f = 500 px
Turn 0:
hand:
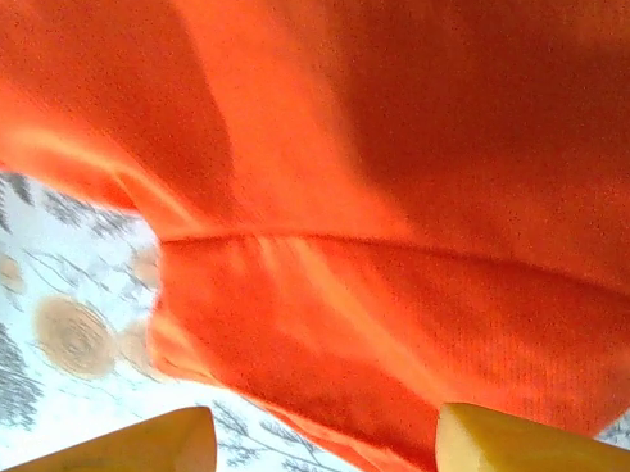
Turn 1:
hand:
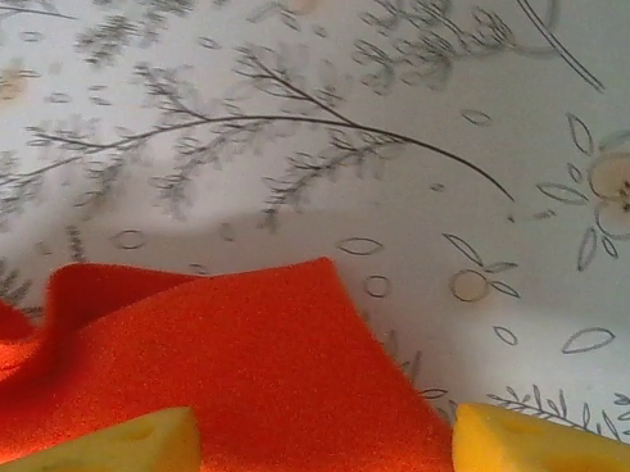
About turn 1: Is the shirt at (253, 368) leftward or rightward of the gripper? left
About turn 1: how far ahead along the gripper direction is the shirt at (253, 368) 1.4 centimetres
